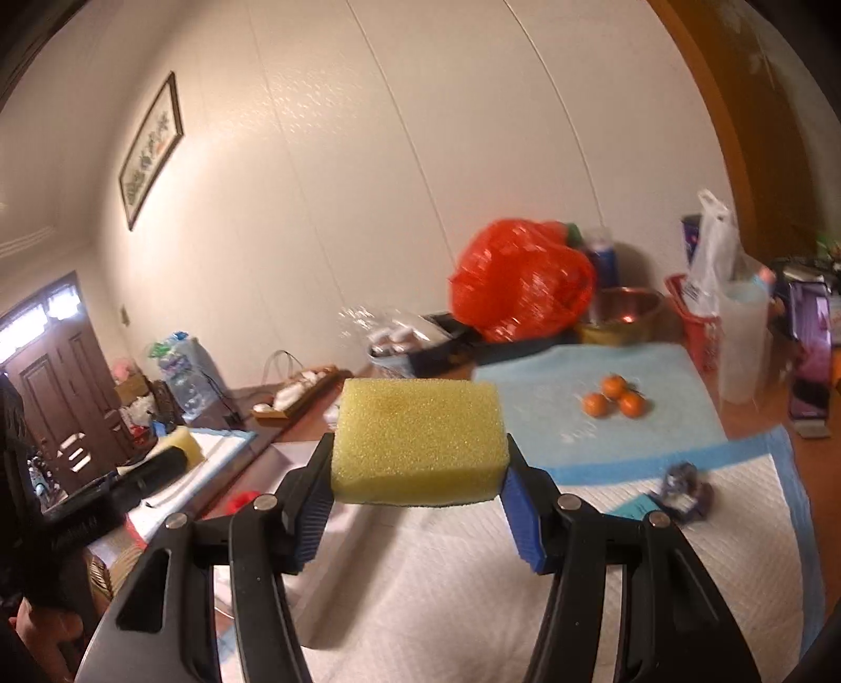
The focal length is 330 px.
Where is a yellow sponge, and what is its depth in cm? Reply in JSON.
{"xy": [418, 439], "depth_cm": 10.2}
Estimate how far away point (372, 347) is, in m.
0.748
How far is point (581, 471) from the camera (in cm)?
31.5
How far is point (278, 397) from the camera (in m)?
1.021
